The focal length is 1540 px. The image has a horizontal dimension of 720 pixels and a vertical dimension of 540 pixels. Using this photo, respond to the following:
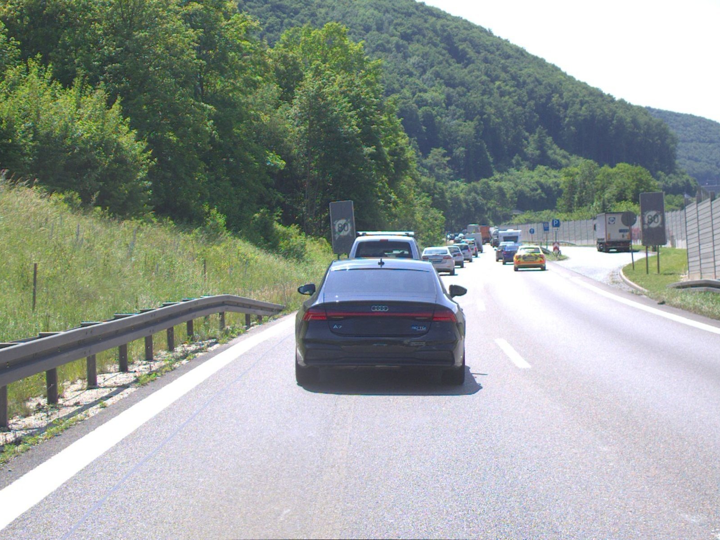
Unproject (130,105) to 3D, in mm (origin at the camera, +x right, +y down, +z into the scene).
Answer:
(-8504, -6076, 57113)

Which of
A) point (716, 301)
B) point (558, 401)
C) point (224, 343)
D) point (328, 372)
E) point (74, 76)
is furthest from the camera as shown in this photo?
point (74, 76)

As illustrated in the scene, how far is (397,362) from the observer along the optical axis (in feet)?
52.2

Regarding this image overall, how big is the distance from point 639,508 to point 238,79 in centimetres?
6940

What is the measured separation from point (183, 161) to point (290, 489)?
55796mm

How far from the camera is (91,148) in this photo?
55.5m

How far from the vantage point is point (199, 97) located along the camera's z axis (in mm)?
67320

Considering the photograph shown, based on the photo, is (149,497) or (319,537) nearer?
(319,537)

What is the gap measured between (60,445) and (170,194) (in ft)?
171

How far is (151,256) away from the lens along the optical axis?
138 ft

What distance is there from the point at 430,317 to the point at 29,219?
1924cm

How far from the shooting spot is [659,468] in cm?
1092

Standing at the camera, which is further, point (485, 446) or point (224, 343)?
point (224, 343)

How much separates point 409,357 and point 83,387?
4050 mm

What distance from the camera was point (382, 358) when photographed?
52.3 feet

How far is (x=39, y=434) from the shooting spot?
12731 mm

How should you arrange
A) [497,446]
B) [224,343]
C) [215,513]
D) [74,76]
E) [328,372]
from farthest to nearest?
1. [74,76]
2. [224,343]
3. [328,372]
4. [497,446]
5. [215,513]

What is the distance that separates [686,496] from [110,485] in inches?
145

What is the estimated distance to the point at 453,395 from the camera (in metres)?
16.2

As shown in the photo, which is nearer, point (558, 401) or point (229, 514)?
point (229, 514)

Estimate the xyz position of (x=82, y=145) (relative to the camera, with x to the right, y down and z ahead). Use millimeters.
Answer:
(-9901, -4423, 54833)

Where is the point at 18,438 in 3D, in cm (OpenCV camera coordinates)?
(-282, 138, 1269)

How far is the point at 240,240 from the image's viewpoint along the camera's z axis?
213 ft
